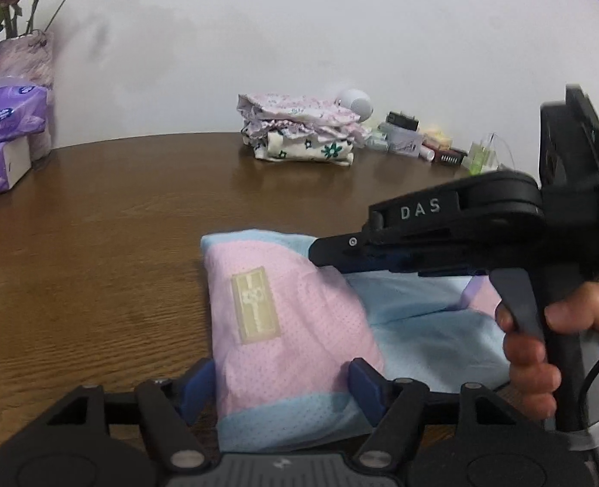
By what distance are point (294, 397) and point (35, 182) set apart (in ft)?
1.52

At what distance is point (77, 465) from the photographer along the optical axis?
42 mm

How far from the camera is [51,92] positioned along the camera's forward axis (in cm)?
41.1

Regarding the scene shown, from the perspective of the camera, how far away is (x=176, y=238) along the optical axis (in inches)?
10.57

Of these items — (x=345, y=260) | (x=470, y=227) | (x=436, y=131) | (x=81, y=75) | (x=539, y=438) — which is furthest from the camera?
(x=436, y=131)

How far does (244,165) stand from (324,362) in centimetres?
37.2

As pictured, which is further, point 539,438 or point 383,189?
point 383,189

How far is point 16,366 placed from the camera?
0.12m

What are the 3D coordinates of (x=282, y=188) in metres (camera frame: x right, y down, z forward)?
(-0.021, -0.069, 0.400)

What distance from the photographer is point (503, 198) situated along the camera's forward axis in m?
0.10

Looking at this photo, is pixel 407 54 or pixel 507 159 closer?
pixel 407 54

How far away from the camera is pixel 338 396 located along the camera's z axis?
0.440ft

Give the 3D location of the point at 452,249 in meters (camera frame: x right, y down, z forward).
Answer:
(0.078, 0.001, 0.151)

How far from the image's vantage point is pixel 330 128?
19.79 inches

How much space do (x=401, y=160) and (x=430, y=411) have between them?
27.10 inches

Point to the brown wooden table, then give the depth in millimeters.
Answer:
(81, 253), 227 millimeters

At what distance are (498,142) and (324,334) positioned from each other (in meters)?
1.04

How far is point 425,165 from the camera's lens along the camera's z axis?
0.72m
